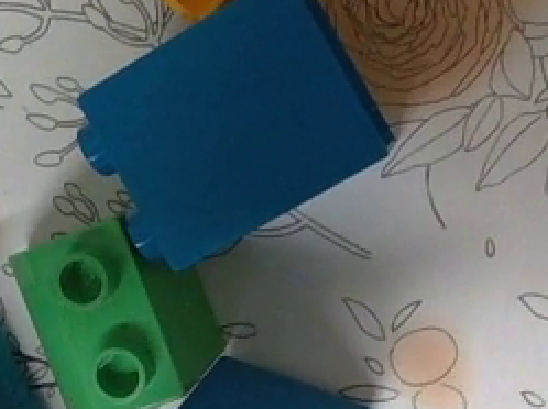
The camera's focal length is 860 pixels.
To help someone find the blue lego at column 249, row 113, should I tell them to look right of the green brick at column 126, row 326 in the image?

Yes

From the camera's view, to catch the green brick at column 126, row 326 before it topples sideways into the blue lego at column 249, row 113, put the support on its left or right side?

Right

Turn the image a quarter turn anticlockwise: which of the blue lego at column 249, row 113 or the green brick at column 126, row 326 is then nearer the right-hand edge?

The green brick

